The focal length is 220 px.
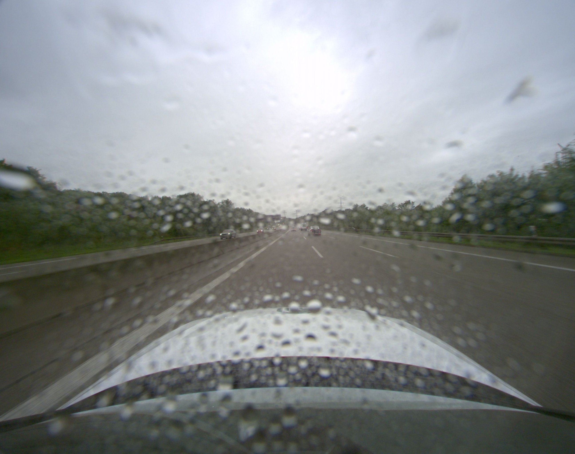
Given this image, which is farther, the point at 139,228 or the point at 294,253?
the point at 139,228

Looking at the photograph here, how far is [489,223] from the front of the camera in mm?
18176

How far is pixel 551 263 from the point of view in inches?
307

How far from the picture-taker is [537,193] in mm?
15720

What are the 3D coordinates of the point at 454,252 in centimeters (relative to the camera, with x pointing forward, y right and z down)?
(1127, 853, 137)

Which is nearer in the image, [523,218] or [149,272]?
[149,272]

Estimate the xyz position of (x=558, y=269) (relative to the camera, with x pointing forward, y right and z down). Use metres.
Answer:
(6.83, 8.48, 1.36)

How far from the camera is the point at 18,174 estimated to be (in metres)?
30.2

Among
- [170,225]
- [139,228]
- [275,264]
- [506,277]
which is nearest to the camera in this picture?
[506,277]

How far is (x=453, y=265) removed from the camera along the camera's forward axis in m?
7.80

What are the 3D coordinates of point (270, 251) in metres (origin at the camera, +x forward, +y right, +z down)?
(13.80, -1.31, 1.61)

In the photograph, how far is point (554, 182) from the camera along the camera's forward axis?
14714mm

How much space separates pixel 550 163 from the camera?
15.0 m

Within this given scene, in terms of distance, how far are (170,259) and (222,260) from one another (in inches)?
108

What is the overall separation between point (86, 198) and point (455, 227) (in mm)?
55988

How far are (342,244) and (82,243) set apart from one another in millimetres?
31591

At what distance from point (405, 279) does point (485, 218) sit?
1860 centimetres

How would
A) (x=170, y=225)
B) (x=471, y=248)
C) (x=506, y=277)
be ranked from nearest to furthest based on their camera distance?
(x=506, y=277)
(x=471, y=248)
(x=170, y=225)

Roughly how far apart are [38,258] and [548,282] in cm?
3150

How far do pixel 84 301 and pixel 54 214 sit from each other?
32580mm

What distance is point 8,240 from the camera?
66.6 ft

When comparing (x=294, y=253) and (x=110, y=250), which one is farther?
(x=110, y=250)

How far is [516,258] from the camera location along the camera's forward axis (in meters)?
8.86
